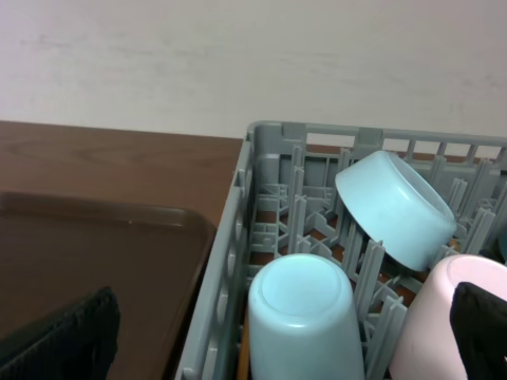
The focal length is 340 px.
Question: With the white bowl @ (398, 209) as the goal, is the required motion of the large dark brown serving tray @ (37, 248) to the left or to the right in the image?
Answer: right

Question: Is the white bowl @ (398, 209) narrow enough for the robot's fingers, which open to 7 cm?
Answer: no

